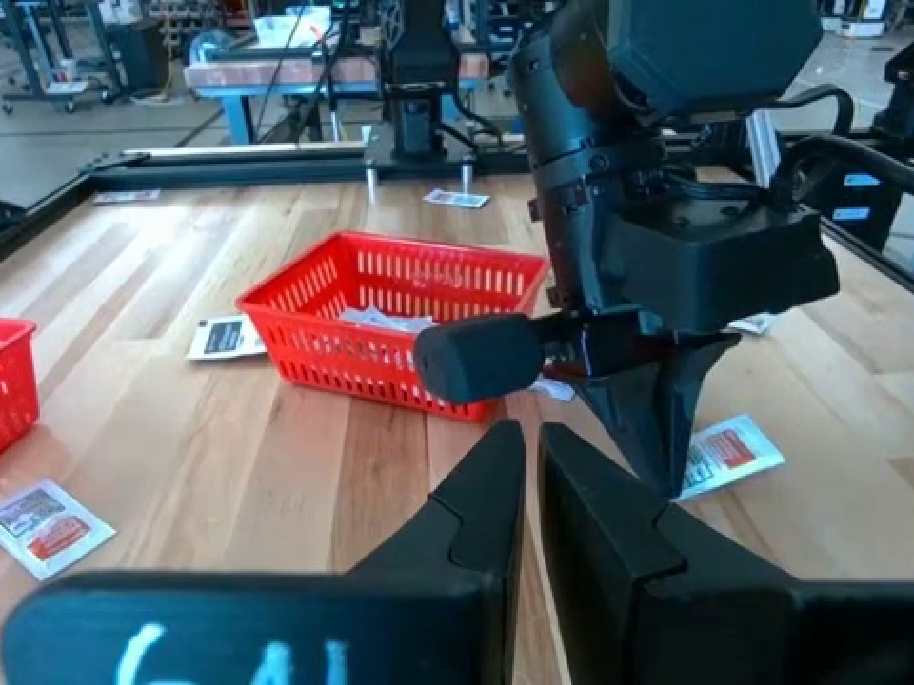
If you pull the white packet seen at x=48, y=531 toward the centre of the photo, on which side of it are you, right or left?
right
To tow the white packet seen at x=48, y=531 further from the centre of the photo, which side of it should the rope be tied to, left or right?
left
